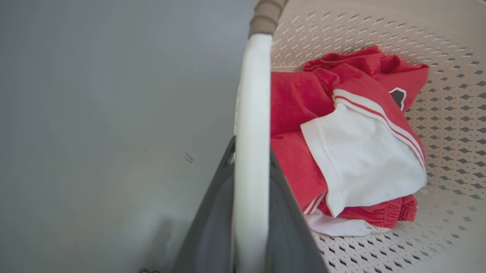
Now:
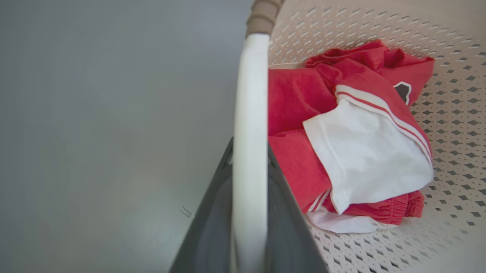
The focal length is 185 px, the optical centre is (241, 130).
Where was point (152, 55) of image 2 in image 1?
[160, 32]
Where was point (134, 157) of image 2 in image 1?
[139, 118]
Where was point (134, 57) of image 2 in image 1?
[144, 32]
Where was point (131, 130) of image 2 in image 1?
[137, 95]
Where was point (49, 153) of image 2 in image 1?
[63, 110]
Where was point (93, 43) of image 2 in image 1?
[109, 18]
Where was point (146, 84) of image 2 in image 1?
[153, 56]
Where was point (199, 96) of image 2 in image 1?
[199, 68]
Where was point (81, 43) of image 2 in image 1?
[99, 17]
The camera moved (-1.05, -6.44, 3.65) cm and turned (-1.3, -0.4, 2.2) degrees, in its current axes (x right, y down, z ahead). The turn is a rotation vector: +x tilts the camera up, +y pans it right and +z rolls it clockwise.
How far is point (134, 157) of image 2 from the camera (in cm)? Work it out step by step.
In image 1: (139, 118)
Lens distortion: small
Without the rotation = (139, 118) rotated by (1.3, 0.4, -2.2) degrees = (140, 118)
Parallax in y = 118 - 157 = -39 px
Pixels from centre = 118 - 130 = -12 px
Depth = (focal length * move down - pixels from centre * move ahead) / parallax = (185 * (-6.44) - (-12) * 3.65) / (-39) = (-1191.4 - (-43.8)) / (-39) = -1147.6 / (-39) = 29.4 cm
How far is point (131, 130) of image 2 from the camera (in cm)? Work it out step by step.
In image 1: (137, 95)
Lens distortion: small
Without the rotation = (137, 95) rotated by (1.3, 0.4, -2.2) degrees = (137, 95)
Parallax in y = 95 - 130 = -35 px
Pixels from centre = 95 - 130 = -35 px
Depth = (focal length * move down - pixels from centre * move ahead) / parallax = (185 * (-6.44) - (-35) * 3.65) / (-35) = (-1191.4 - (-127.75)) / (-35) = -1063.65 / (-35) = 30.4 cm
